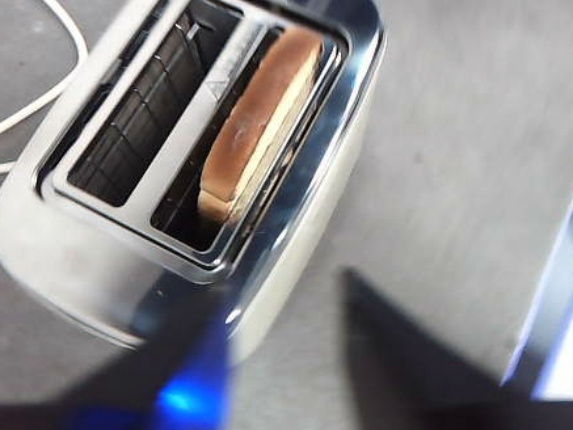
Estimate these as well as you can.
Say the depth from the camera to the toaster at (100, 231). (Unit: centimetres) 32.0 cm.
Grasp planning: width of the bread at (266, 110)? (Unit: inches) 1.2 in.
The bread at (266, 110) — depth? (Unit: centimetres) 31.9 cm.
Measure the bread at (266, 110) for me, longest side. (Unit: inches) 4.7 in.
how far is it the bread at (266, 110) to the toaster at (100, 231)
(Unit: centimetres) 11.0 cm.
